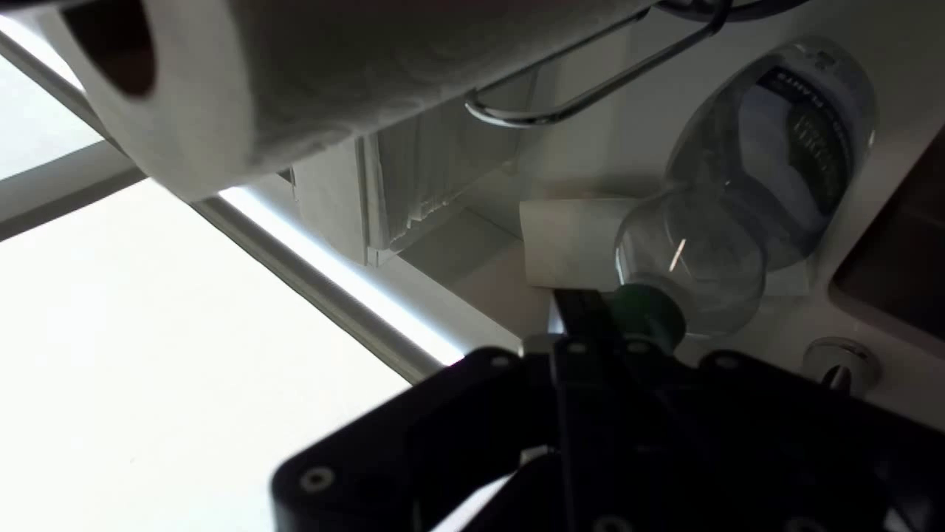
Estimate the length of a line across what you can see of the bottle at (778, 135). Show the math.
Physical size ≈ 7.6 cm
Edges: (723, 86), (843, 193)
Size in the image = sqrt((843 - 723)^2 + (193 - 86)^2) = 161 px
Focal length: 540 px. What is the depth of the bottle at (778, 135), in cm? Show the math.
Depth = focal length * physical size / size in the image = 540 * 7.6 / 161 = 25.5 cm
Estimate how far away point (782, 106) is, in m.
0.245
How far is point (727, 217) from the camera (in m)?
0.201
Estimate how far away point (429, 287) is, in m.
0.527
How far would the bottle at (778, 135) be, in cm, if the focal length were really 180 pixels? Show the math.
Depth = focal length * physical size / size in the image = 180 * 7.6 / 161 = 8.5 cm
